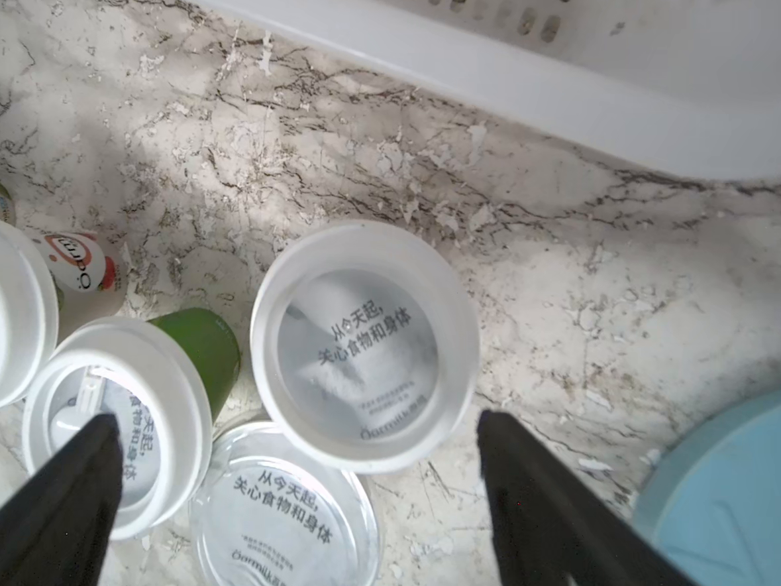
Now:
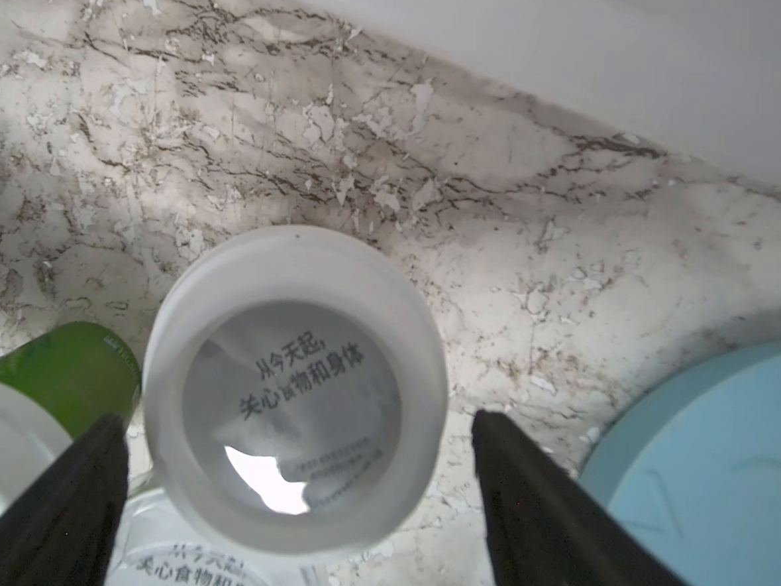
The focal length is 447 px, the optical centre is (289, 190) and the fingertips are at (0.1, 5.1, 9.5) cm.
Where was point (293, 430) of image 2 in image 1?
[357, 378]
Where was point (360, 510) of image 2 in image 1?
[402, 438]
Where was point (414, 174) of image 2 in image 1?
[470, 200]
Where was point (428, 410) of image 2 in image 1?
[460, 363]
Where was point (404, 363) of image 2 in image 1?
[441, 324]
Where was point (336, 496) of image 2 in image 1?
[387, 427]
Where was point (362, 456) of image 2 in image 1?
[409, 396]
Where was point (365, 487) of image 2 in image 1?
[409, 422]
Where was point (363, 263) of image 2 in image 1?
[414, 249]
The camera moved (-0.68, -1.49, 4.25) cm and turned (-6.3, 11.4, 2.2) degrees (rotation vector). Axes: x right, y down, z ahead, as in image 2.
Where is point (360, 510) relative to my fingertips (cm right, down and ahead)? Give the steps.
Same point in image 1: (402, 438)
Lens distortion: small
With the camera's turn undone = (402, 438) rotated by (6.3, -11.4, -2.2) degrees = (315, 368)
Disparity in y = 368 - 510 = -142 px
Pixels from centre = 368 - 190 = 178 px
Depth = (focal length * move down - pixels from centre * move ahead) / disparity = (447 * (-1.49) - 178 * 4.25) / (-142) = (-666.03 - 756.5) / (-142) = -1422.53 / (-142) = 10.0 cm
Right of the camera ~ 1.6 cm
Down from the camera ~ 6.7 cm
From the fingertips = (right, down, depth) - fingertips = (1.6, 6.7, 10.0) - (0.1, 5.1, 9.5) = (1.5, 1.6, 0.5) cm
Between the fingers? maybe
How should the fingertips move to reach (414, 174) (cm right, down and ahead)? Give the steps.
Same point in image 1: (470, 200)
Lens distortion: small
With the camera's turn undone = (470, 200) rotated by (6.3, -11.4, -2.2) degrees = (373, 146)
Disparity in x = 373 - 414 = -41 px
Pixels from centre = 373 - 289 = 84 px
Depth = (focal length * move right - pixels from centre * move ahead) / disparity = (447 * (-0.68) - 84 * 4.25) / (-41) = (-303.96 - 357) / (-41) = -660.96 / (-41) = 16.1 cm
Right of the camera = (x - centre x) * depth / focal length = (414 - 289) * 16.1 / 447 = 4.5 cm
Down from the camera = (y - centre y) * depth / focal length = (174 - 190) * 16.1 / 447 = -0.6 cm
From the fingertips = (right, down, depth) - fingertips = (4.5, -0.6, 16.1) - (0.1, 5.1, 9.5) = (4.4, -5.7, 6.6) cm
Between the fingers? no
